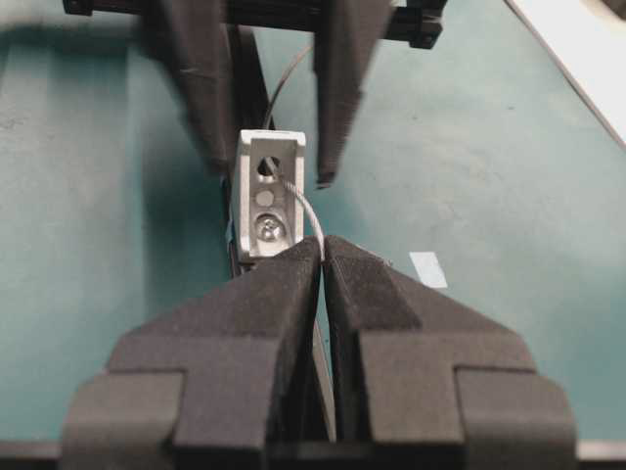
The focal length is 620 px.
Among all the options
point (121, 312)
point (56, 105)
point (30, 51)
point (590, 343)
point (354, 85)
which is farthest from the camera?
point (30, 51)

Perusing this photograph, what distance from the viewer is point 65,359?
0.305 ft

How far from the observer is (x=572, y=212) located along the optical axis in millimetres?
277

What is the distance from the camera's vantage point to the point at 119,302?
11.8cm

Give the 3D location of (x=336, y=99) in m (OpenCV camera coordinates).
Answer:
(0.009, -0.035, 0.166)

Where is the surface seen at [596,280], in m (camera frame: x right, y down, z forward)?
(0.118, 0.020, 0.250)

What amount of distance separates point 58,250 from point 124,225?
2.5 centimetres

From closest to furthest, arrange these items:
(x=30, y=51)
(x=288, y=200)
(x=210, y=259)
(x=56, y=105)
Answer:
(x=288, y=200) < (x=210, y=259) < (x=56, y=105) < (x=30, y=51)

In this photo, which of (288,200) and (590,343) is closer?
(590,343)

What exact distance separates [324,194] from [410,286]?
170 millimetres

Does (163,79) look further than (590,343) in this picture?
Yes

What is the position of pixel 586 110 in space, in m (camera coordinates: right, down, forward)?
(0.155, -0.066, 0.339)

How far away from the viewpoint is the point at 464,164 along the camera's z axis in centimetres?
28.9

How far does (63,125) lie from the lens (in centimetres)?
26.1

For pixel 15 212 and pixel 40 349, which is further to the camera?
pixel 15 212

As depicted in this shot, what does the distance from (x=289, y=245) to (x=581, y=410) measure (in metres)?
0.106

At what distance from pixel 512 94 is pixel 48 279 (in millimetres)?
254

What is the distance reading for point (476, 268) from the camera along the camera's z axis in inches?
9.59

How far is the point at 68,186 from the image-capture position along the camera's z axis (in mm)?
238

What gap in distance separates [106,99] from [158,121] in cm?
2.8

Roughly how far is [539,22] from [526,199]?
0.605ft

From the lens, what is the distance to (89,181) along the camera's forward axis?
0.241m

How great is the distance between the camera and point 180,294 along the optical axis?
147mm
